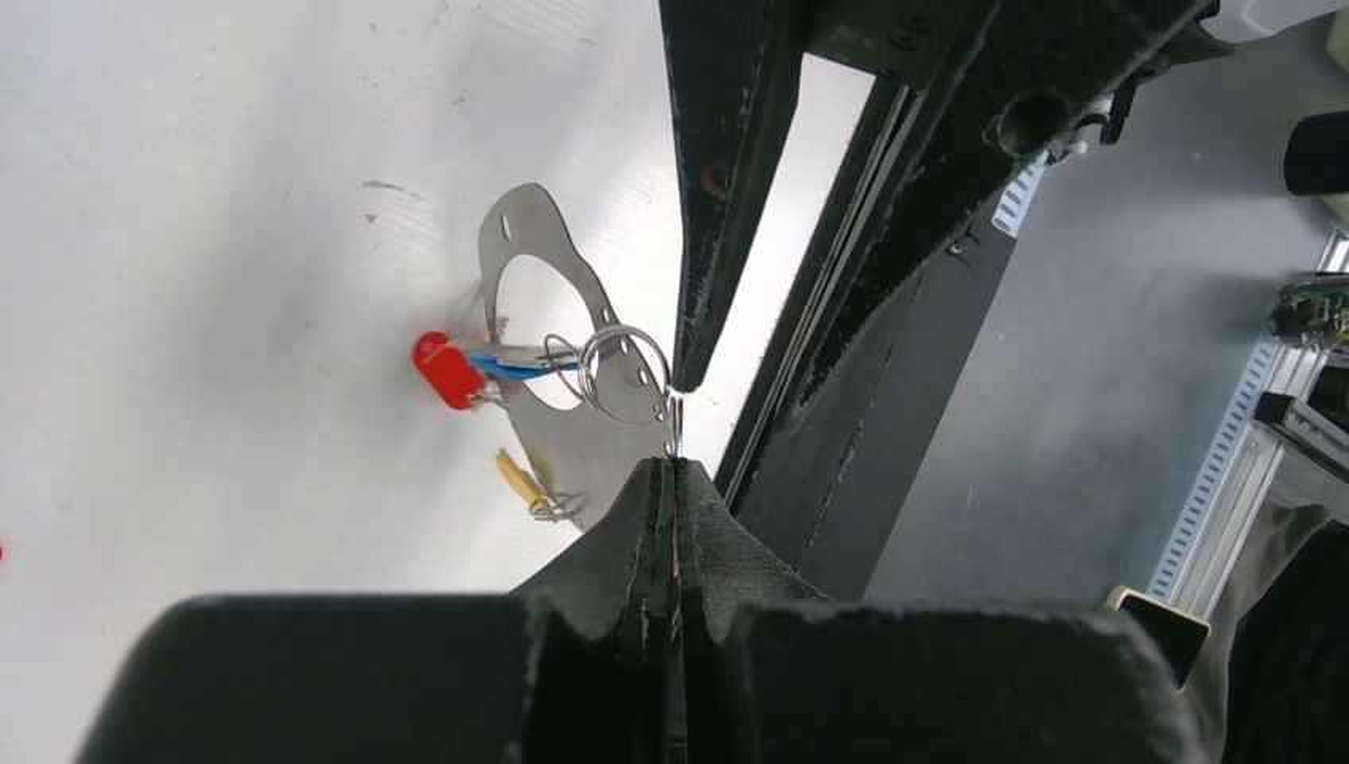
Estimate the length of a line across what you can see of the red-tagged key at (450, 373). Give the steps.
Physical span ≈ 4.2 cm
Edges: (420, 338), (475, 402)
Span in pixels = sqrt((475 - 420)^2 + (402 - 338)^2) = 84 px
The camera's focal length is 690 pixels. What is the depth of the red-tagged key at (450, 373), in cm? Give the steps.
Distance = focal length * physical span / span in pixels = 690 * 4.2 / 84 = 34.5 cm
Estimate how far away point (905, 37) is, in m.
0.13
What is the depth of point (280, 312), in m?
0.32
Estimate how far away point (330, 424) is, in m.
0.34
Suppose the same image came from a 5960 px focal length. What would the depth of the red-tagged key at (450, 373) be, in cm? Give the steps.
Distance = focal length * physical span / span in pixels = 5960 * 4.2 / 84 = 298.0 cm
